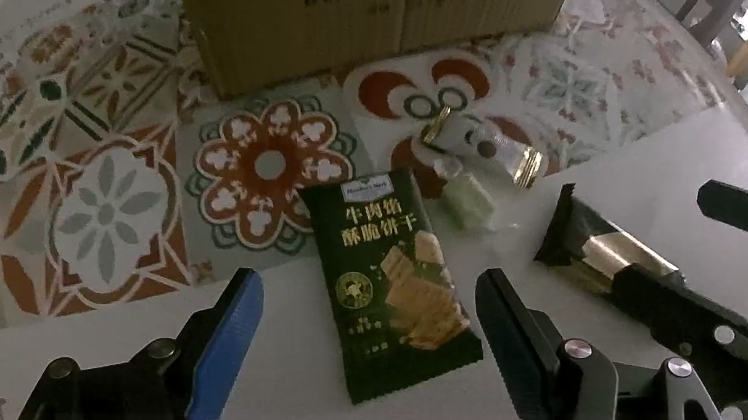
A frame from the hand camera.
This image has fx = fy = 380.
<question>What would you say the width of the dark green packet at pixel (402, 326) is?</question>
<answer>0.045 m</answer>
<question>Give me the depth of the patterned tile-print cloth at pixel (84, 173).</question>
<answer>0.168 m</answer>
